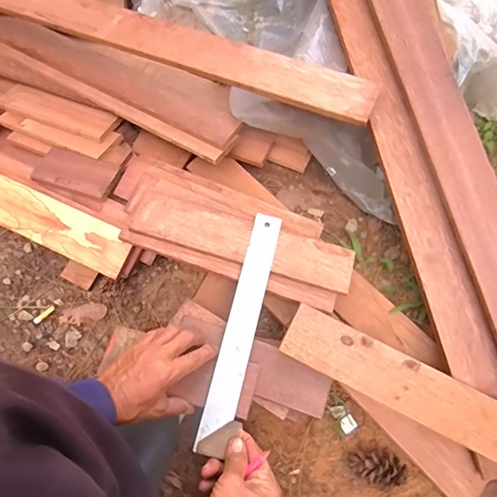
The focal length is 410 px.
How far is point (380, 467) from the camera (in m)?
0.49
